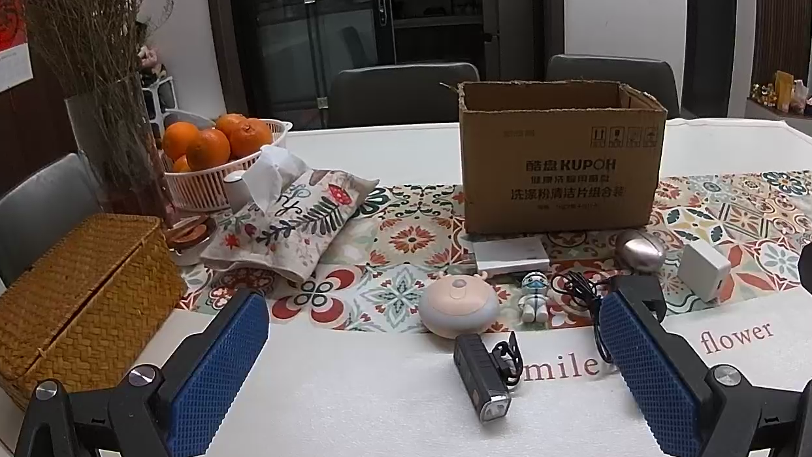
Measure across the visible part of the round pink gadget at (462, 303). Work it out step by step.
Physical size: about 6.9 cm
Edges: (418, 314), (497, 296)
Size in pixels = sqrt((497 - 418)^2 + (314 - 296)^2) = 81 px
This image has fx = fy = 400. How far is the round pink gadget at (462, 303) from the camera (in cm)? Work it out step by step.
Depth = focal length * physical size / size in pixels = 400 * 6.9 / 81 = 34.1 cm
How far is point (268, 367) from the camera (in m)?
0.301
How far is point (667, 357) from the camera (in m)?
0.072
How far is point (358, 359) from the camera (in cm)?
31.1
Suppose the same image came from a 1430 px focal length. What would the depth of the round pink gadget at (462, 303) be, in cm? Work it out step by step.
Depth = focal length * physical size / size in pixels = 1430 * 6.9 / 81 = 121.8 cm
